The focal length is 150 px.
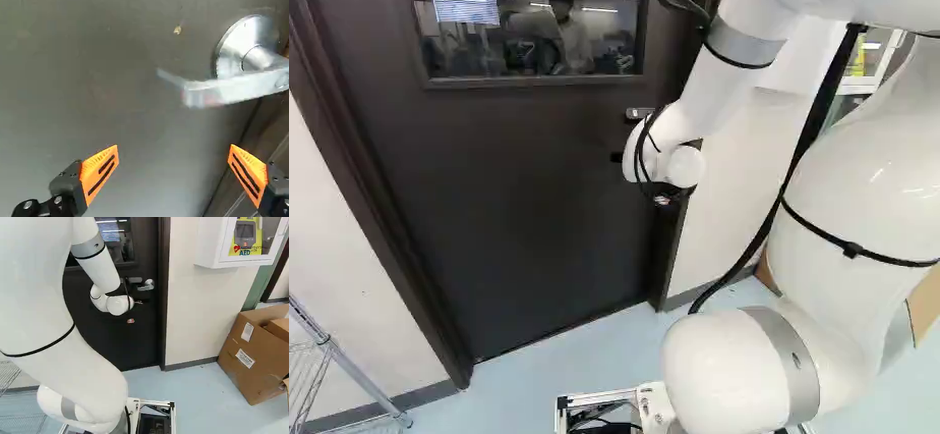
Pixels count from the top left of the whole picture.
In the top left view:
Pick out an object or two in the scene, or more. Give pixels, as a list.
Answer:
- silvery metal lever handle (245, 84)

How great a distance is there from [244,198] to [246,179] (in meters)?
0.26

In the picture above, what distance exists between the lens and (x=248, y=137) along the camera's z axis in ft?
0.83

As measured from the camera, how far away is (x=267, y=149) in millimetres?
214

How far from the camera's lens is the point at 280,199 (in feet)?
0.29

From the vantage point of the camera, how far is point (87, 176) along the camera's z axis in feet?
0.44

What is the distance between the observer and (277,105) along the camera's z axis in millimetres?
187

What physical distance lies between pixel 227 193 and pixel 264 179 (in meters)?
0.35

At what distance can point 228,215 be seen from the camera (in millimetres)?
382

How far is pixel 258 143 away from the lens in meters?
0.23

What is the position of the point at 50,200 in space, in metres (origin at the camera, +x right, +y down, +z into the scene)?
(-0.064, 0.064, 0.110)

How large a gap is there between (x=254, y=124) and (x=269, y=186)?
17.4cm

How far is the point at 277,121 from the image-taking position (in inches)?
7.44

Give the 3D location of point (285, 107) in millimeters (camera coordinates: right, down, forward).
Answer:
(198, -3, 175)
